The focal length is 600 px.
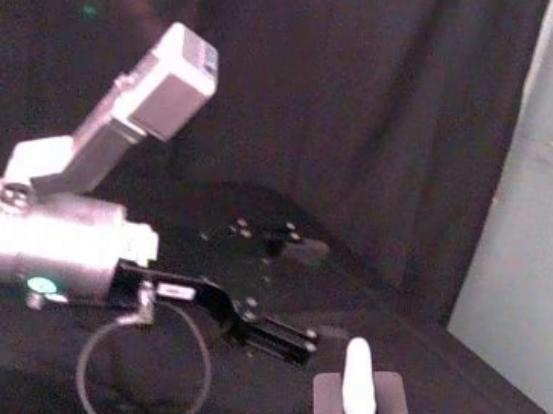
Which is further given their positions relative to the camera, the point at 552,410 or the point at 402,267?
the point at 402,267

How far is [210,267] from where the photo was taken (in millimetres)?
389

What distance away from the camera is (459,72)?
33.47 inches

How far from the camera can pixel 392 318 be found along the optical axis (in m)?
0.632

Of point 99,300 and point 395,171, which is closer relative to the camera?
point 99,300

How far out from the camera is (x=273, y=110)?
85.3 centimetres

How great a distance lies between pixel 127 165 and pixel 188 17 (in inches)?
8.46

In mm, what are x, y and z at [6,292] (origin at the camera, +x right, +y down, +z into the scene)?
(-224, 71, 519)

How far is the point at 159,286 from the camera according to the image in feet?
1.223

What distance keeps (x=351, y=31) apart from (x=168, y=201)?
34.1cm

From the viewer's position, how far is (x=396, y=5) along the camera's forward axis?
2.662ft

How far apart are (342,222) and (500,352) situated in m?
0.316

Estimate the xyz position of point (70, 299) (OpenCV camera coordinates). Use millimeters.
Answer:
(-122, 55, 371)

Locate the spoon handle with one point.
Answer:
[355, 390]

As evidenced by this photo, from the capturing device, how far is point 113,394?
43.9 centimetres

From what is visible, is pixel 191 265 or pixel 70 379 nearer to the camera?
pixel 191 265

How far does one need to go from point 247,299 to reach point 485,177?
0.609 meters

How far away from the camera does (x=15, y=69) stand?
2.368 ft
